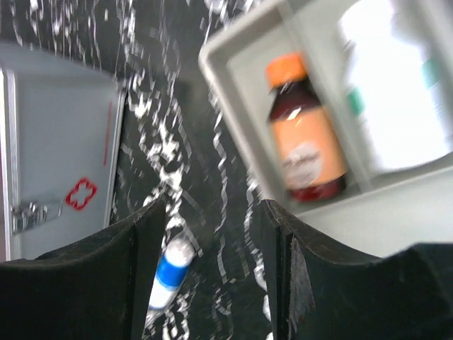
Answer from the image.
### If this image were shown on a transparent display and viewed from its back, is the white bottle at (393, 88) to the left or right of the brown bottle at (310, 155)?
left

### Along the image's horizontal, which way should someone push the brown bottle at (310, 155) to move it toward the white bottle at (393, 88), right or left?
right

